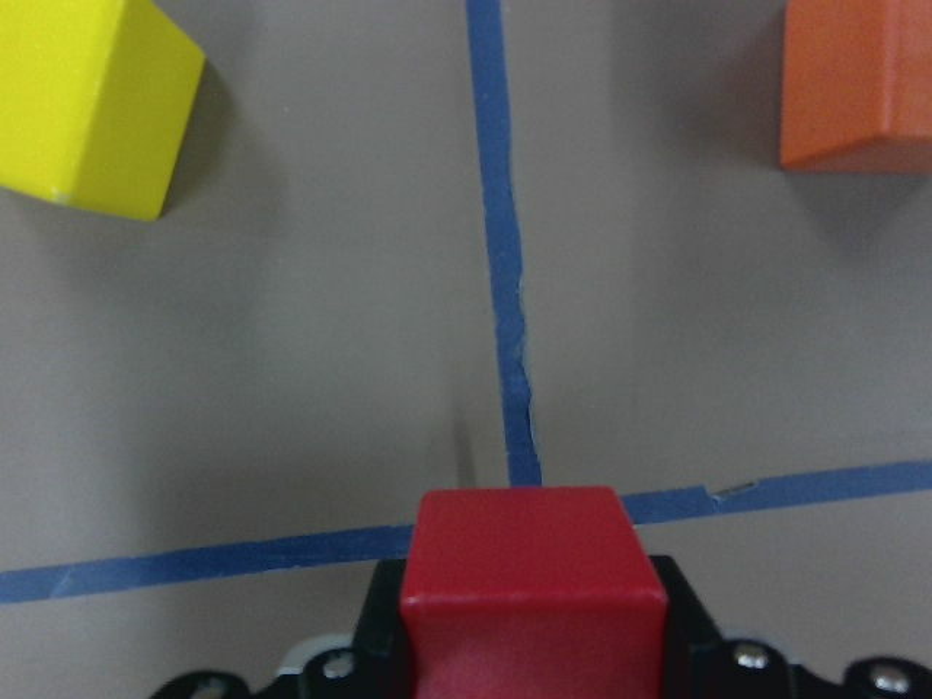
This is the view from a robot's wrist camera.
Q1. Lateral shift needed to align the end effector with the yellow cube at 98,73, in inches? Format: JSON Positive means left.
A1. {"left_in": 3.5}

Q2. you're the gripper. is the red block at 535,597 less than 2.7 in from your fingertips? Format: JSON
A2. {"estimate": true}

